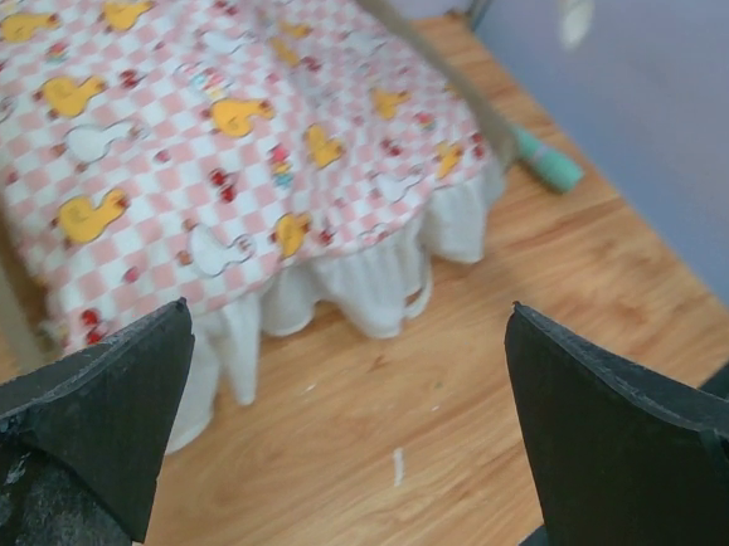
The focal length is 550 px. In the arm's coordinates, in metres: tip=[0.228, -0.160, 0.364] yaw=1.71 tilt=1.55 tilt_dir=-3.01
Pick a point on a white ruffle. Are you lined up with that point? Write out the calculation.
White ruffle: pixel (372, 281)
Going straight down, the gripper lands at: (225, 538)
Offset right in the picture ≈ 0.092 m
Offset up in the picture ≈ 0.197 m
Picture right, in the arm's axes = (cos(yaw), sin(yaw)) = (cos(1.71), sin(1.71)) = (-0.139, 0.990)
Picture up, in the arm's axes = (-sin(yaw), cos(yaw)) = (-0.990, -0.139)
Move = offset right · picture right + offset up · picture up = 0.092 · (-0.139, 0.990) + 0.197 · (-0.990, -0.139) = (-0.208, 0.064) m
New position = tip + move = (0.228, -0.160) + (-0.208, 0.064) = (0.020, -0.096) m
Length of the move = √((-0.208)² + 0.064²) = 0.218 m
Lined up (within 0.02 m)? 0.218 ≥ 0.02, so no
